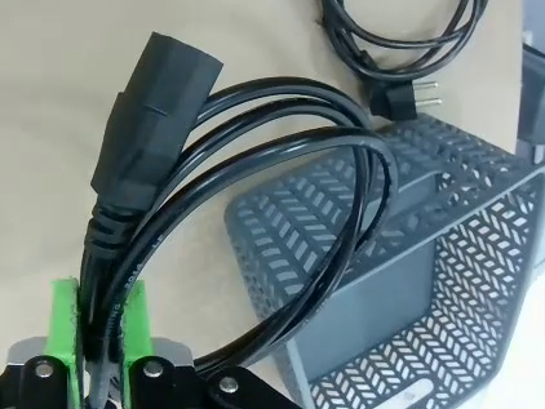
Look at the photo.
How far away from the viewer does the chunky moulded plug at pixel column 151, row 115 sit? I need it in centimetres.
10.6 centimetres
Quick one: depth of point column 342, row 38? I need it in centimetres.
25.7 centimetres
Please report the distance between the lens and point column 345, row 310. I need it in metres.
0.374 metres
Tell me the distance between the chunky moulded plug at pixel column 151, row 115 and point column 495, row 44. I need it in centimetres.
25.3 centimetres
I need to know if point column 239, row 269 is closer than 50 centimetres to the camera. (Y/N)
Y
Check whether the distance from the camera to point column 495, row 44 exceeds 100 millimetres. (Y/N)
Y
